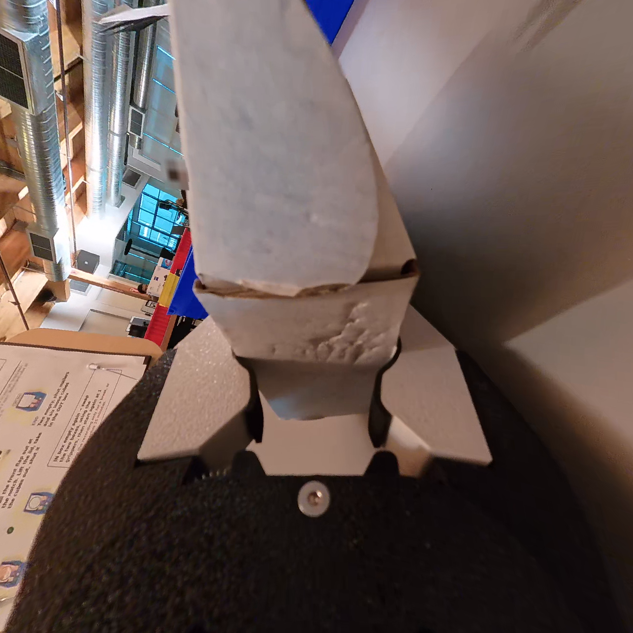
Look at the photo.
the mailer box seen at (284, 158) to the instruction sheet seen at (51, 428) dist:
48.7 centimetres
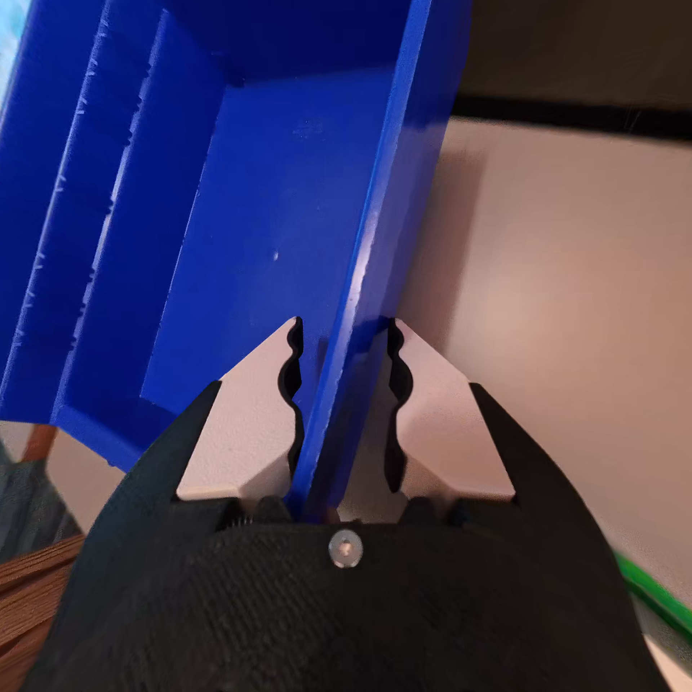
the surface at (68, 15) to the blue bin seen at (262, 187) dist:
11.8 centimetres
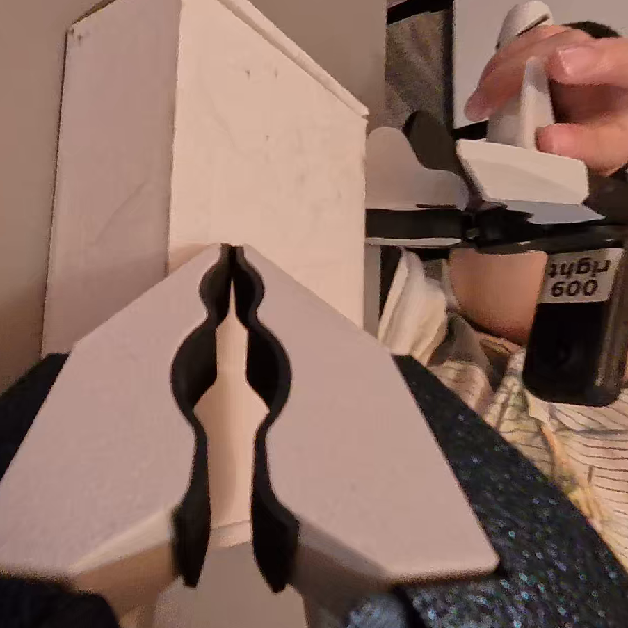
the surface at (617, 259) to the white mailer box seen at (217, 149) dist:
23.9 centimetres
